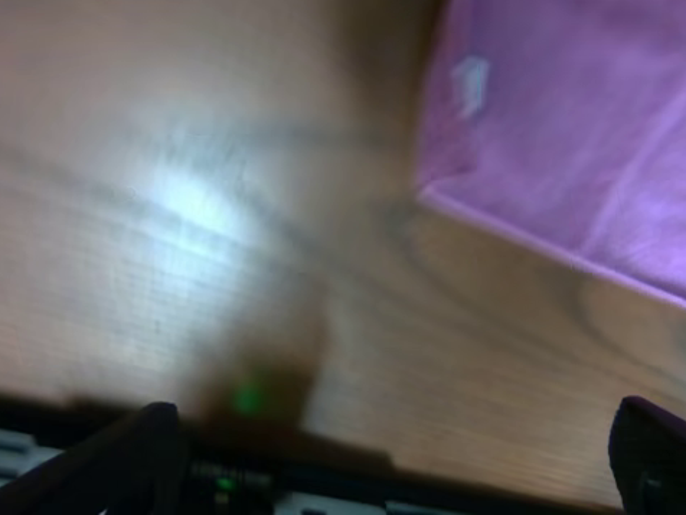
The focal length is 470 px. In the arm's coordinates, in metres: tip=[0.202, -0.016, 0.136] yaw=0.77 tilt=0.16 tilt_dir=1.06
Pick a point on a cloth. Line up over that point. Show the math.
Cloth: at (633, 142)
Spot straight below the gripper: (341, 201)
Error right in the picture ≈ 0.148 m
Error up in the picture ≈ 0.029 m
Picture right, in the arm's axes = (cos(yaw), sin(yaw)) = (cos(0.77), sin(0.77)) = (0.718, 0.696)
Picture up, in the arm's axes = (-sin(yaw), cos(yaw)) = (-0.696, 0.718)
Move = error right × picture right + error up × picture up = 0.148 × (0.718, 0.696) + 0.029 × (-0.696, 0.718) = (0.086, 0.124) m
New position = tip + move = (0.202, -0.016) + (0.086, 0.124) = (0.288, 0.108) m
Length of the move = √(0.086² + 0.124²) = 0.151 m
Lined up before the move (within 0.02 m)? 0.151 ≥ 0.02, so no
